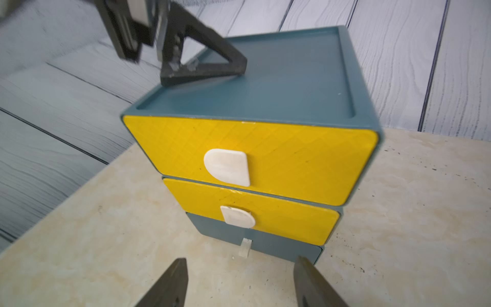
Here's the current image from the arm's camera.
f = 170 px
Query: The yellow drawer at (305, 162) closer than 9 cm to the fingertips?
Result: yes
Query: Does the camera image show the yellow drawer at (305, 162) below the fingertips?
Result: no
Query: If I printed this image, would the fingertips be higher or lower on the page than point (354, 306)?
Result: higher
